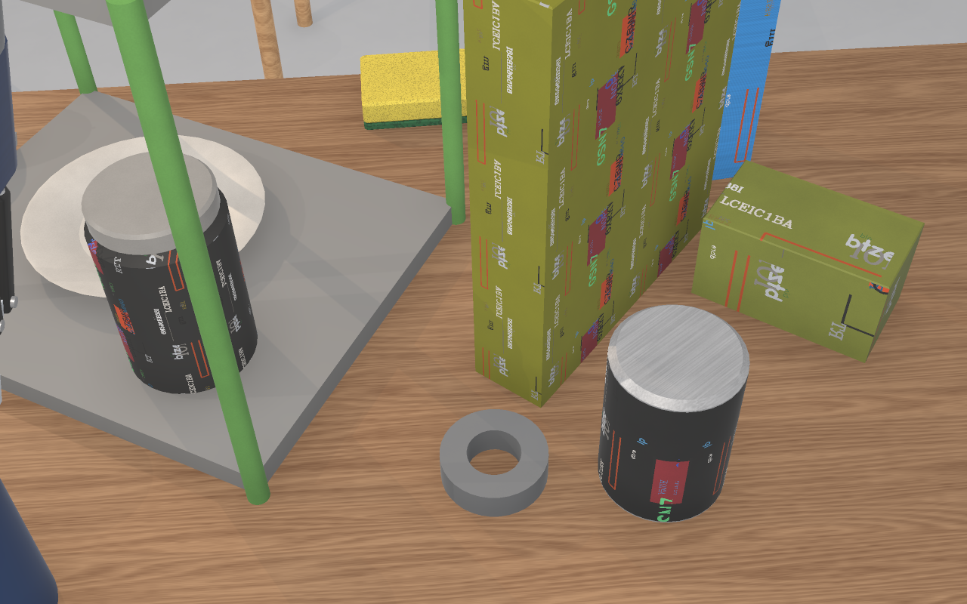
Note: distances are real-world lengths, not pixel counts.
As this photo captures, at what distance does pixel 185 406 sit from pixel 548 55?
326 mm

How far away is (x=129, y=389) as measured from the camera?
2.402 feet

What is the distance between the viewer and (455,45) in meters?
0.74

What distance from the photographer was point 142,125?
1.617 ft

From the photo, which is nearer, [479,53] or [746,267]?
[479,53]

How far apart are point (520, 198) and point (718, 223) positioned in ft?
0.59

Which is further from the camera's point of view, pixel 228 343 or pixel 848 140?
pixel 848 140

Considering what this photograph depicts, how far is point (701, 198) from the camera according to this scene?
2.677 feet

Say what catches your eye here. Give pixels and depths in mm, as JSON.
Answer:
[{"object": "box", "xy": [804, 258], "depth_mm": 728}]

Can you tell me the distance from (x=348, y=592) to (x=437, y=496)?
7.8 cm

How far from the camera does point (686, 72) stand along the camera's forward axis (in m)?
0.69

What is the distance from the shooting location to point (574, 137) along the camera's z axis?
606 millimetres

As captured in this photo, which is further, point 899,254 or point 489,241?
point 899,254

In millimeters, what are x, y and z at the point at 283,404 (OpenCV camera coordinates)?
(-121, 62, 722)

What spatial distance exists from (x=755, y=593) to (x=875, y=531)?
0.08 metres

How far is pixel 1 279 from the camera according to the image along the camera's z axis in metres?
0.44

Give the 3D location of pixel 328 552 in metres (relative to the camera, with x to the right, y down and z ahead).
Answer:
(-0.087, 0.141, 0.670)

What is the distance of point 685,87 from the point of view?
70.2cm
